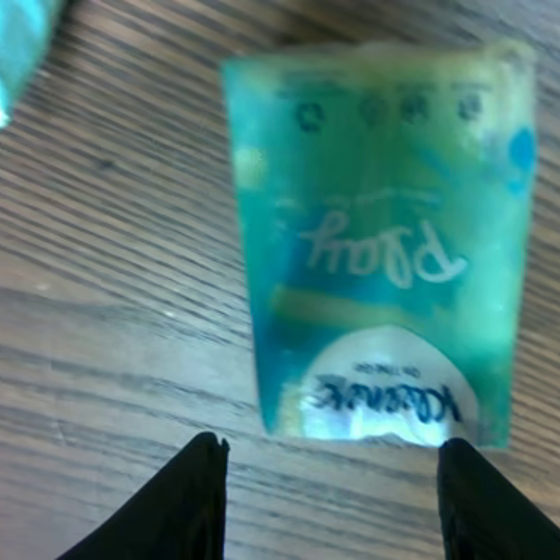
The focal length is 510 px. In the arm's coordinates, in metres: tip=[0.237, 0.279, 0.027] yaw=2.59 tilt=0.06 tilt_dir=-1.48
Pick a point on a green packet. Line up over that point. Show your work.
Green packet: at (383, 129)
Where the gripper would land: (351, 364)
Error right in the image ≈ 0.006 m
Error up in the image ≈ 0.060 m
Image right, in the arm's axes = (cos(yaw), sin(yaw)) = (cos(2.59), sin(2.59)) = (-0.852, 0.524)
Image up, in the arm's axes = (-sin(yaw), cos(yaw)) = (-0.524, -0.852)
Move = error right × image right + error up × image up = 0.006 × (-0.852, 0.524) + 0.060 × (-0.524, -0.852) = (-0.037, -0.048) m
Target = tip + move = (0.237, 0.279) + (-0.037, -0.048) = (0.200, 0.231) m
Distance to move = √((-0.037)² + (-0.048)²) = 0.061 m
Lined up to begin with (within 0.02 m)? 0.061 ≥ 0.02, so no
